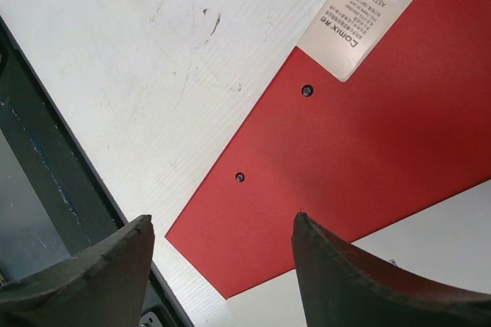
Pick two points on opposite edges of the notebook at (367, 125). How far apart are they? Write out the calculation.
Physical span ~ 13.9 cm
Edge pixels: (317, 16), (408, 215)
Span in the image = sqrt((408 - 317)**2 + (215 - 16)**2) = 219 px
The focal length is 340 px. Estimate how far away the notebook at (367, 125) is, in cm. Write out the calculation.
Depth = focal length * physical span / span in the image = 340 * 13.9 / 219 = 21.6 cm
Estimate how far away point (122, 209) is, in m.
0.405
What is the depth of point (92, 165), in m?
0.435
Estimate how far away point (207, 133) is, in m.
0.308
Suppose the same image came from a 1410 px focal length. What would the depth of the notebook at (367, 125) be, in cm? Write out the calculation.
Depth = focal length * physical span / span in the image = 1410 * 13.9 / 219 = 89.5 cm
